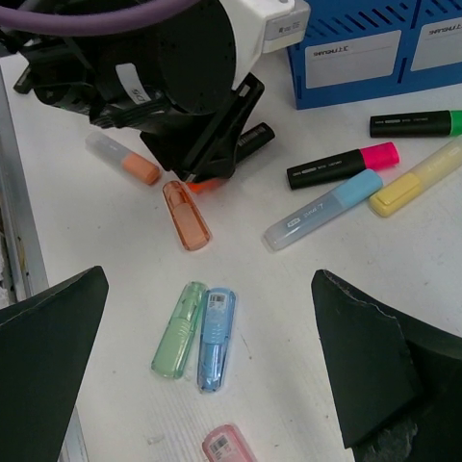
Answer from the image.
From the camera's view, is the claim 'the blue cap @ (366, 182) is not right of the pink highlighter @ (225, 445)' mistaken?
yes
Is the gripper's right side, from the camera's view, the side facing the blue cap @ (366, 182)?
yes
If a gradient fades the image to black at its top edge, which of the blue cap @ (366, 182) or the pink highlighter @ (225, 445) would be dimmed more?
the blue cap
